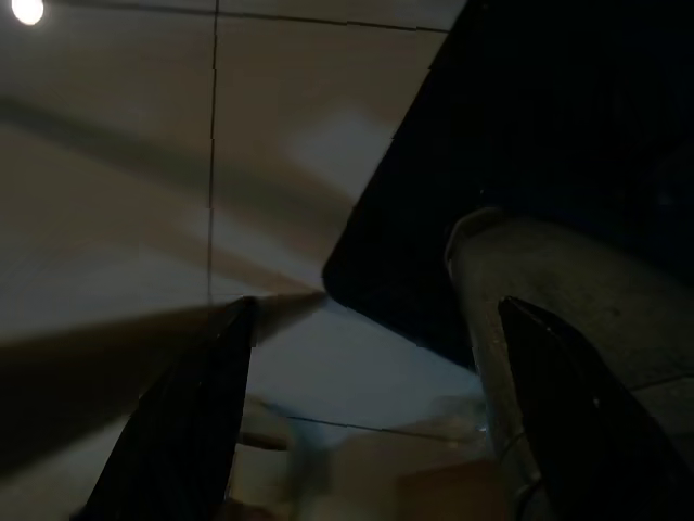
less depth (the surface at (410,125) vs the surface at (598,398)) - the surface at (598,398)
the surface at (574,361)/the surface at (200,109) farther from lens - the surface at (200,109)
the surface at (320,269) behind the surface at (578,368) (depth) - 0.59 metres
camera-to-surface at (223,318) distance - 0.10 metres
